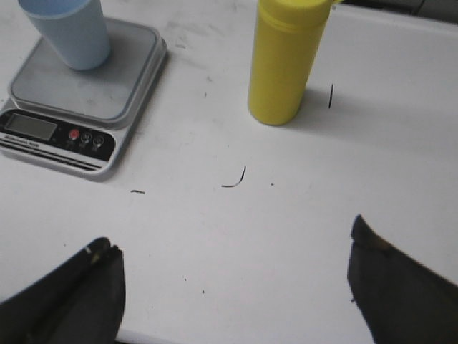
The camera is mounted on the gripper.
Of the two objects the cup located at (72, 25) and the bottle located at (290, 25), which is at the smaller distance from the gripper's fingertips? The bottle.
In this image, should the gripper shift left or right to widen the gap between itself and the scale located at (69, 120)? Right.
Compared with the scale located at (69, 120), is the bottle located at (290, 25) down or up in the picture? Up.
